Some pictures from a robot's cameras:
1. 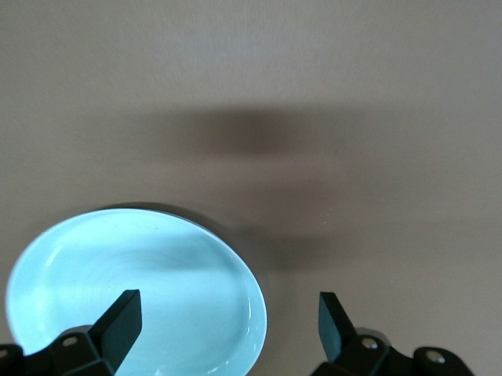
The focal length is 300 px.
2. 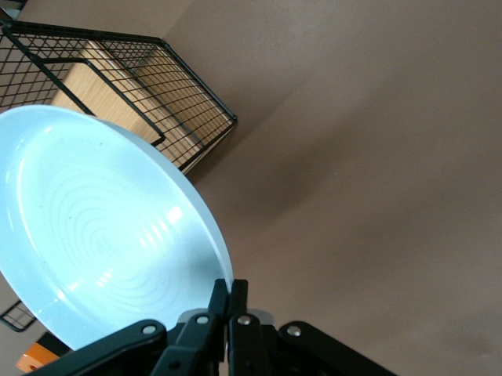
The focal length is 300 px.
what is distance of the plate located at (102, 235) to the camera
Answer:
18.5 cm
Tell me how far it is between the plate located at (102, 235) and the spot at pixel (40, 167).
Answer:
5.2 cm
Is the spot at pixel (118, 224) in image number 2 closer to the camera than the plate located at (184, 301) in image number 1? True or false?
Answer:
True
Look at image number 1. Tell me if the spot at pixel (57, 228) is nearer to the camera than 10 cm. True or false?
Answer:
False
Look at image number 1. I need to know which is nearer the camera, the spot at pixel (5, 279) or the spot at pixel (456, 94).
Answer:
The spot at pixel (456, 94)
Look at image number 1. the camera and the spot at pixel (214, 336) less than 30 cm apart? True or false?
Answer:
True
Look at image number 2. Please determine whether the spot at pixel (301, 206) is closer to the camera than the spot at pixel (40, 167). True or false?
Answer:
False
